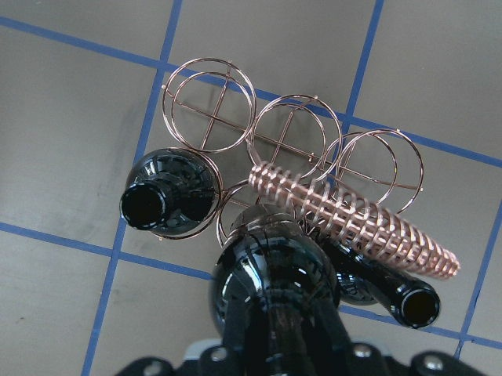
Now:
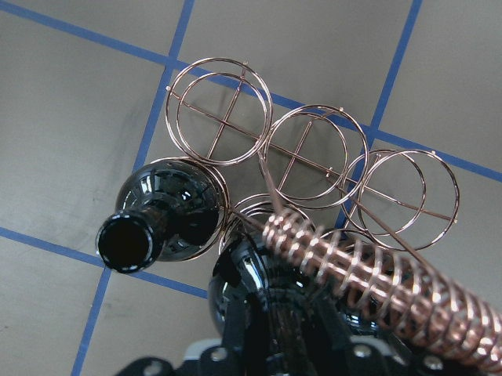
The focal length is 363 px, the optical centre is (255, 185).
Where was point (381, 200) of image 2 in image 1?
[360, 180]
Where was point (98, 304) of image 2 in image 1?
[107, 291]
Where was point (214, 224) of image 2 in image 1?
[211, 200]
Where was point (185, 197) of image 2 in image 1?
[186, 176]
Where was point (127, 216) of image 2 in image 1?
[142, 184]
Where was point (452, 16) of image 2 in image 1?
[412, 11]
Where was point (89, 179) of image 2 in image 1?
[92, 176]
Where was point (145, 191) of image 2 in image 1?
[150, 173]
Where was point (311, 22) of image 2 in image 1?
[286, 22]
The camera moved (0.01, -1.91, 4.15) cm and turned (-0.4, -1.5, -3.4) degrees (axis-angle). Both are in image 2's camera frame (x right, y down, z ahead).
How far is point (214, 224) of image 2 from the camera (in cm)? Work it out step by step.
Same point in image 1: (211, 200)
Lens distortion: small
Without the rotation = (211, 200) rotated by (0.4, 1.5, 3.4) degrees = (220, 195)
Disparity in y = 195 - 224 = -29 px
Pixels from centre = 195 - 185 = 10 px
Depth = (focal length * move down - pixels from centre * move ahead) / disparity = (363 * (-1.91) - 10 * 4.15) / (-29) = (-693.33 - 41.5) / (-29) = -734.83 / (-29) = 25.3 cm
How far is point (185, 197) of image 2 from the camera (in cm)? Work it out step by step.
Same point in image 1: (186, 176)
Lens distortion: small
Without the rotation = (186, 176) rotated by (0.4, 1.5, 3.4) degrees = (197, 170)
Disparity in y = 170 - 197 = -27 px
Pixels from centre = 170 - 185 = -15 px
Depth = (focal length * move down - pixels from centre * move ahead) / disparity = (363 * (-1.91) - (-15) * 4.15) / (-27) = (-693.33 - (-62.25)) / (-27) = -631.08 / (-27) = 23.4 cm
